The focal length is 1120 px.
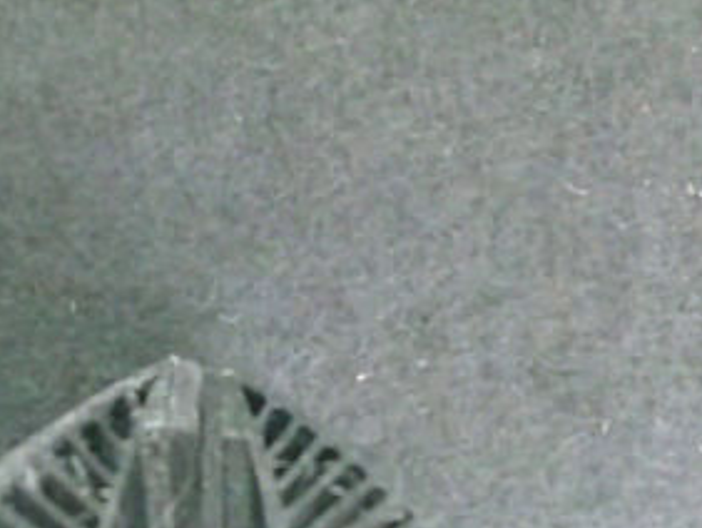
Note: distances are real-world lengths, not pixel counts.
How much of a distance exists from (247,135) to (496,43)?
3.5 cm

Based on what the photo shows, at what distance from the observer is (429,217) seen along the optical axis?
0.143 m

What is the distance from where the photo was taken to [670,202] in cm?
14.7

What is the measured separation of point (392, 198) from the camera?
143 millimetres

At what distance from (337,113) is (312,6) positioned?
0.014 m

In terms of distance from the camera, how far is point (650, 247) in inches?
5.77

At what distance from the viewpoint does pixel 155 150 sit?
14.0cm

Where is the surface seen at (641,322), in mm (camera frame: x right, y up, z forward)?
(37, -7, 145)

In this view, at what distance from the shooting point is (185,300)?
13.8cm

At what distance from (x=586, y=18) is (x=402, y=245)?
3.9 cm

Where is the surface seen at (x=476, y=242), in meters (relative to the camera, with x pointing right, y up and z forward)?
(0.016, 0.003, 0.144)

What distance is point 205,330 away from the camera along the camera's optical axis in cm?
13.8

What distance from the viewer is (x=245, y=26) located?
5.62 inches

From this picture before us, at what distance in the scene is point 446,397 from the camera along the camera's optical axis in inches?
5.56

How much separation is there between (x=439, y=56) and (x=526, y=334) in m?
0.037

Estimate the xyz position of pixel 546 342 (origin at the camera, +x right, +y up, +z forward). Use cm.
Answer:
(2.5, -1.0, 14.3)
